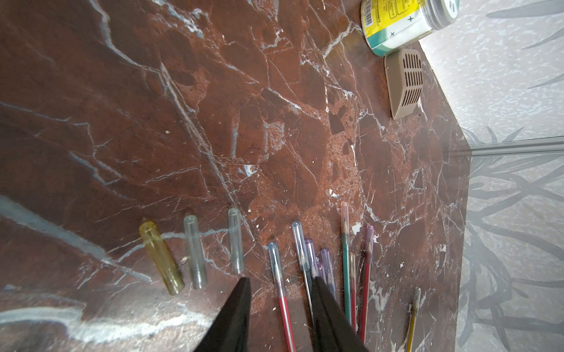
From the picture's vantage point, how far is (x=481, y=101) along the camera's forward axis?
52.1cm

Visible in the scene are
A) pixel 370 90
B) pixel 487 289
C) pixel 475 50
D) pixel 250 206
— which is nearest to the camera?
pixel 250 206

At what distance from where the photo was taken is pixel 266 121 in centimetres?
18.0

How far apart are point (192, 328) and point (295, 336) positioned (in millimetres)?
108

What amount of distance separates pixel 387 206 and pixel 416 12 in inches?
9.34

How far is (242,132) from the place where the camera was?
0.165m

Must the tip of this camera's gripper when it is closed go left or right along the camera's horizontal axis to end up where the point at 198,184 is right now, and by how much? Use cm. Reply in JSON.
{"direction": "left", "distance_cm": 6.0}

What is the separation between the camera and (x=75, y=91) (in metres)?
0.107

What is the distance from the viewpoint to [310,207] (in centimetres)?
21.1

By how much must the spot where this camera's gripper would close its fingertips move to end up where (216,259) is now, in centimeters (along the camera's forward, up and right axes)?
(5.7, -1.1, -4.9)

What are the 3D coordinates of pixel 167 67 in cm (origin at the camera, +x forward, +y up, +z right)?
(13.3, 6.8, -7.6)

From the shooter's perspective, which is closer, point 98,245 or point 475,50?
point 98,245

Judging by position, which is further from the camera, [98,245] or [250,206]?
[250,206]

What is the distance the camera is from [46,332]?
0.329 feet

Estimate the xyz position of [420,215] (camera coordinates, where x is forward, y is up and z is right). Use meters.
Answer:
(0.393, -0.074, 0.280)

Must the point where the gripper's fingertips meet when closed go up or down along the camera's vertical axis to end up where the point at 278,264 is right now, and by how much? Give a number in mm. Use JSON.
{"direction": "down", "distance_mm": 27}

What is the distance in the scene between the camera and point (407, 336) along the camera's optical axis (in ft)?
1.163

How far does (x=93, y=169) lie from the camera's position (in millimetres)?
111

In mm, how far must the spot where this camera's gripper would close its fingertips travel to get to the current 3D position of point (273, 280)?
96

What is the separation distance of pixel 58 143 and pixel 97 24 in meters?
0.067

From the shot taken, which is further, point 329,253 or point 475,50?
point 475,50

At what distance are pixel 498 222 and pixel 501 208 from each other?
43 mm

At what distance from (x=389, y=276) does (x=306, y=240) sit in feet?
0.672

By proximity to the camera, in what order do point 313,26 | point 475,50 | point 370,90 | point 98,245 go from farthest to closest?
point 475,50 > point 370,90 > point 313,26 > point 98,245

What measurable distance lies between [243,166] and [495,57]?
1.949 ft

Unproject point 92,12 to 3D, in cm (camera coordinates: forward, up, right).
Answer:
(11.1, 8.6, -10.6)

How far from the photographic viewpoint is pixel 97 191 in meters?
0.112
